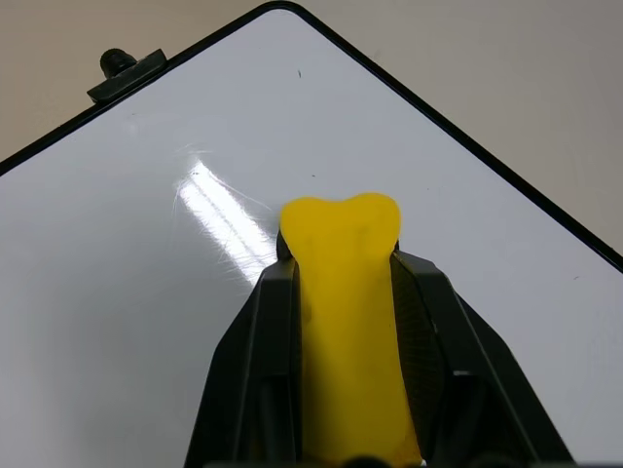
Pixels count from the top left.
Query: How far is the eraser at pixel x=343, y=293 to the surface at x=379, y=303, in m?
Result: ~0.009 m
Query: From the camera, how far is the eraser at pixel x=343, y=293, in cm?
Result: ~9.5 cm
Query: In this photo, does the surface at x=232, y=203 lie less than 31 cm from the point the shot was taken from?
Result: yes
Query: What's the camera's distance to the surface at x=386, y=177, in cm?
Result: ~13.2 cm
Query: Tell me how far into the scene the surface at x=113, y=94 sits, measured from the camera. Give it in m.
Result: ~0.137 m
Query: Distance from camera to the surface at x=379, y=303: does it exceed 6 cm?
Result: yes
